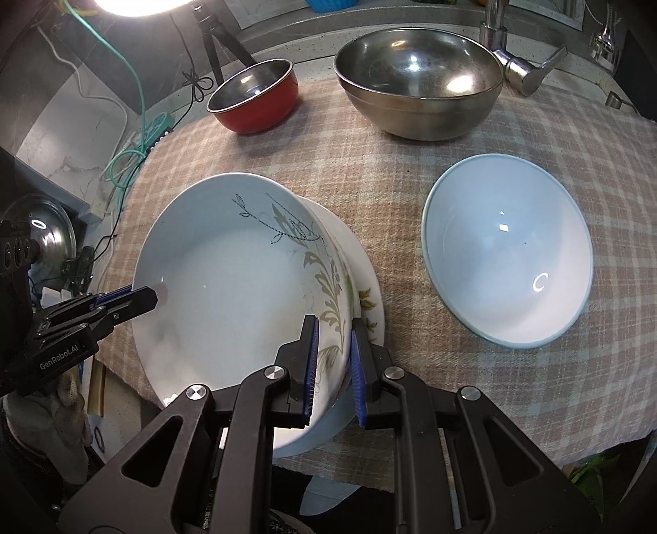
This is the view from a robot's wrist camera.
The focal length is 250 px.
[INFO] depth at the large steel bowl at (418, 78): 18.5 cm.
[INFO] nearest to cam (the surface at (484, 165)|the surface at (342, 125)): The surface at (484, 165).
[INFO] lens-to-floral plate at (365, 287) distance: 14.7 cm.
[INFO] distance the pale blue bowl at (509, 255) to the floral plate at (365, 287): 10.5 cm.
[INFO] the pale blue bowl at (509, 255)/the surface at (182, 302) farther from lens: The surface at (182, 302).
